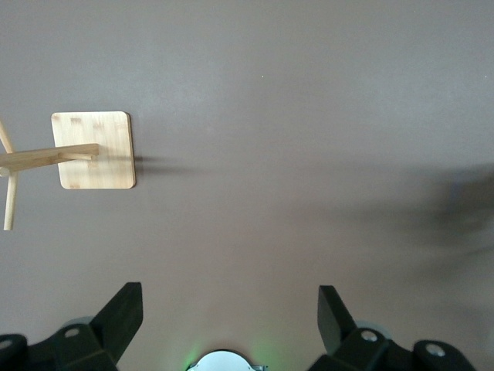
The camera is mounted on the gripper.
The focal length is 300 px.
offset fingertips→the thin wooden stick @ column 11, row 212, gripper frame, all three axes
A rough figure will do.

320 millimetres left / 7 millimetres up / 247 millimetres forward

